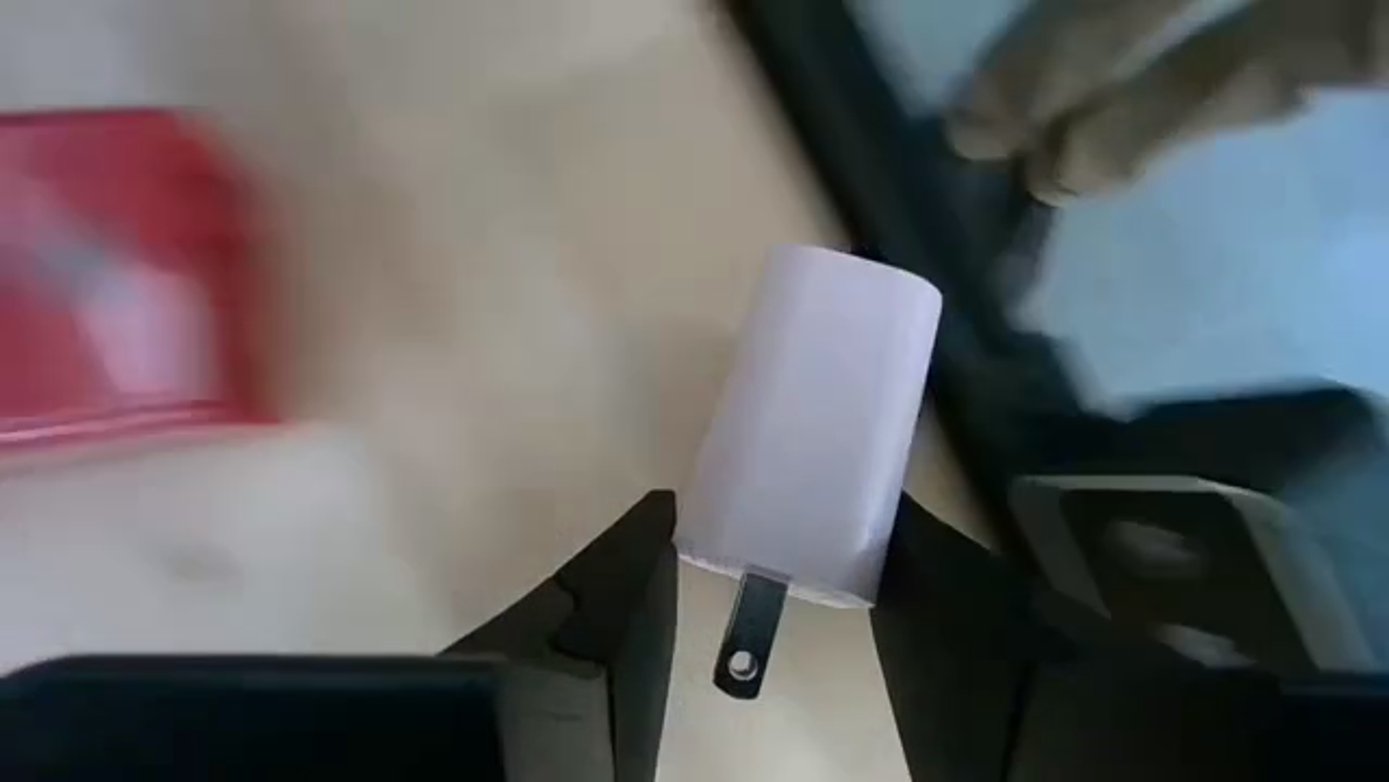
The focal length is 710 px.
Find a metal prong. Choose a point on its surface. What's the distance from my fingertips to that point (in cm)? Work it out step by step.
Where the fingertips would meet: pixel (766, 521), depth: about 11.0 cm
Metal prong: pixel (745, 641), depth: about 8.7 cm
Forward = object depth - fingertip depth = 8.7 - 11.0 = -2.3 cm
Right of the fingertips: about -0.5 cm
Down from the fingertips: about 1.1 cm
Distance = sqrt(forward^2 + right^2 + down^2) = sqrt((-2.3)^2 + (-0.5)^2 + 1.1^2) = 2.6 cm
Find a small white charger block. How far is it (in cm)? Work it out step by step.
Position in the image: (814, 413)
Edges: (740, 698), (849, 255)
Span in pixels = sqrt((849 - 740)^2 + (698 - 255)^2) = 456 px
True span: about 5.8 cm
Depth = focal length * true span / span in pixels = 710 * 5.8 / 456 = 9.0 cm
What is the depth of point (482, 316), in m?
0.126
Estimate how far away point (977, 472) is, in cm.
13.9
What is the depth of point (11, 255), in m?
0.092
